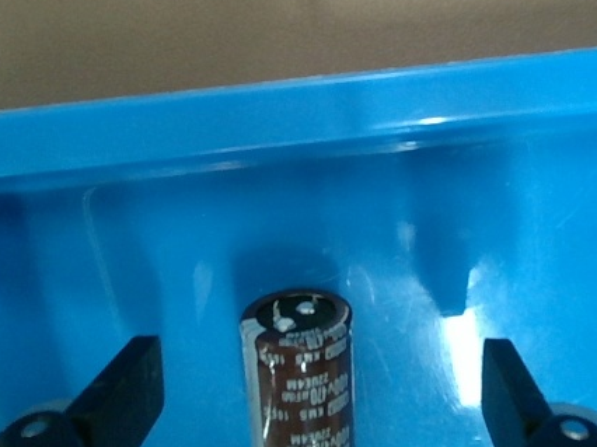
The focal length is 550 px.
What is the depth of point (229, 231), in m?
0.15
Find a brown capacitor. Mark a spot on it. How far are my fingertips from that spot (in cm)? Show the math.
Where the fingertips would meet: pixel (322, 369), depth ~ 16.4 cm
Brown capacitor: pixel (302, 384), depth ~ 13.5 cm
Forward = object depth - fingertip depth = 13.5 - 16.4 = -2.9 cm
Right of the fingertips ~ -0.3 cm
Down from the fingertips ~ -0.7 cm
Distance = sqrt(forward**2 + right**2 + down**2) = sqrt((-2.9)**2 + (-0.3)**2 + (-0.7)**2) = 3.0 cm
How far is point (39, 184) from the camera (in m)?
0.15
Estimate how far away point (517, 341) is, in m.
0.17
